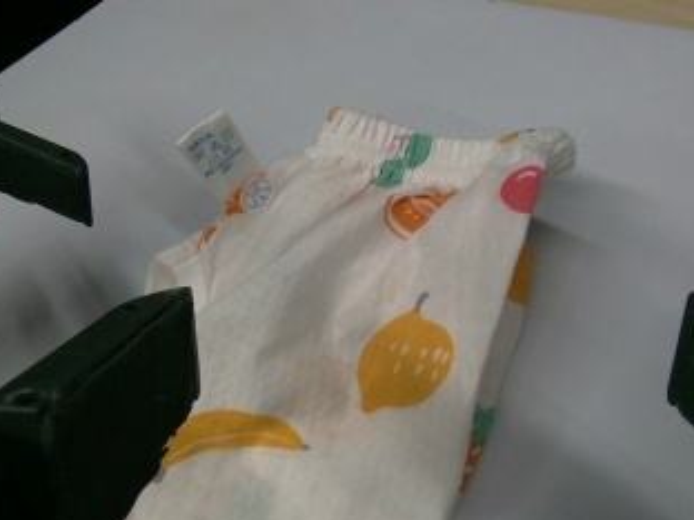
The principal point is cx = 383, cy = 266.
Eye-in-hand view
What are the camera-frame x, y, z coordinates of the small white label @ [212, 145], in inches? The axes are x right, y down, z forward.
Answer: (-2.4, -1.7, 6.7)
